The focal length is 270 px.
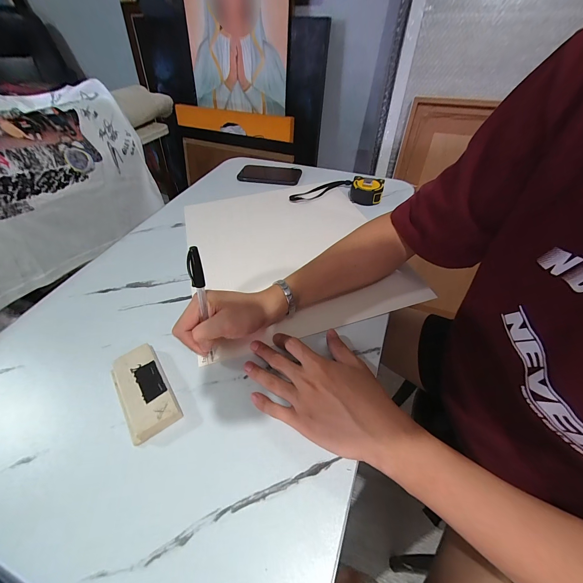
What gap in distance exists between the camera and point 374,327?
36.7 cm

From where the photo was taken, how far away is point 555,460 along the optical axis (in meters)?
0.280

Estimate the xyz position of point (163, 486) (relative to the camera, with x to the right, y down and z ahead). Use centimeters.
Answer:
(-12.3, 18.7, 26.0)

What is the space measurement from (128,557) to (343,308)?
333mm

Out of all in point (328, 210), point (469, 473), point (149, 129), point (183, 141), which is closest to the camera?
point (469, 473)

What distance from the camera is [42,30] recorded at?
1375mm

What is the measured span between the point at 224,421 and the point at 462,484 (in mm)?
225

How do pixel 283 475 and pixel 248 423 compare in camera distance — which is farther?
pixel 248 423

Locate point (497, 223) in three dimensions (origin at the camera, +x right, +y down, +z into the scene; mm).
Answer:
(204, -68, 270)

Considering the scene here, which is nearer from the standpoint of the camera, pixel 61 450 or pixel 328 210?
pixel 61 450

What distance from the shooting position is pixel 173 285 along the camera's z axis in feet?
1.407

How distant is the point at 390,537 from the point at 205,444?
2.397ft

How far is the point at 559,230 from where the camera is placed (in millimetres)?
228

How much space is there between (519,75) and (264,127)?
874 millimetres

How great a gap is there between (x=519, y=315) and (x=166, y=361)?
40.9 centimetres

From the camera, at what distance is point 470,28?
73.5 centimetres

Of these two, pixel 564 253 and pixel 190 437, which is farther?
pixel 190 437

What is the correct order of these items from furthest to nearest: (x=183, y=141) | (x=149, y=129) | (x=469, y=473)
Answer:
(x=183, y=141)
(x=149, y=129)
(x=469, y=473)

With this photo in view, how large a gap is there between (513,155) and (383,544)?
0.899 m

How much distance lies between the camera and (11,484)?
10.37 inches

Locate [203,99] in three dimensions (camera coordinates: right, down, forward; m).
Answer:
(-0.404, -0.884, 1.254)

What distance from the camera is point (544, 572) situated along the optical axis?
0.200 meters

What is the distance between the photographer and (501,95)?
76.3 centimetres
